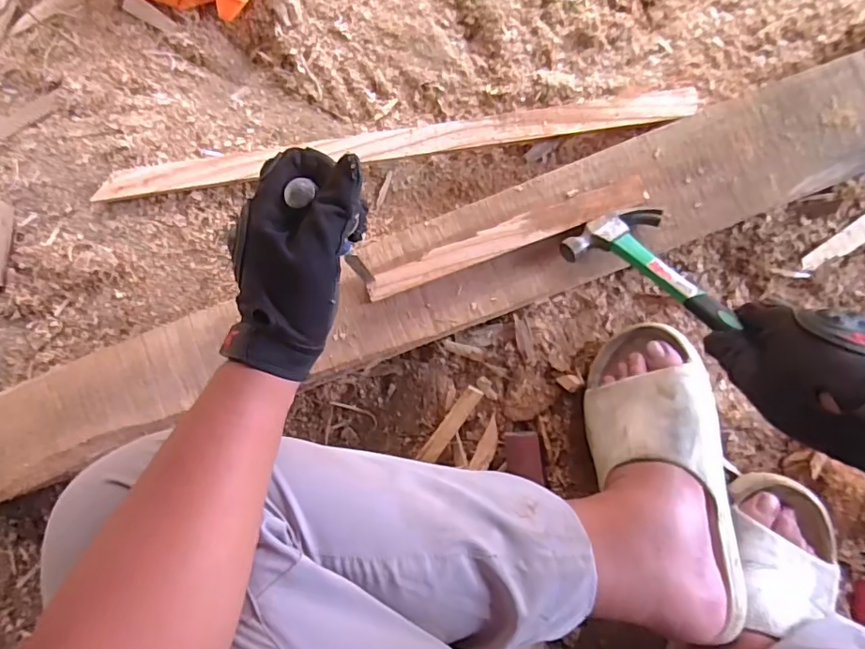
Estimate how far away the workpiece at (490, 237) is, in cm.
55.2
